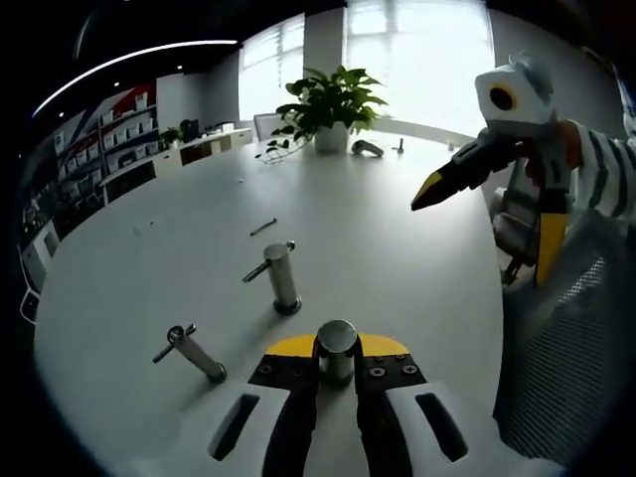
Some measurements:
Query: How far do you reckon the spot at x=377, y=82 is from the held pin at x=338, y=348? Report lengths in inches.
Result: 31.5in
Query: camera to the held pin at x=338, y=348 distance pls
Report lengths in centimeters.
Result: 9.6cm
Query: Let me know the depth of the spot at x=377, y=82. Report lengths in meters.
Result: 0.578m
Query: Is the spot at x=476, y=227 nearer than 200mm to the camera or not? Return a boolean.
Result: False
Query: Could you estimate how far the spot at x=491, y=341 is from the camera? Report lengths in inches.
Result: 5.7in
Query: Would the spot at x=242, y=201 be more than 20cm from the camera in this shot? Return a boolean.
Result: True
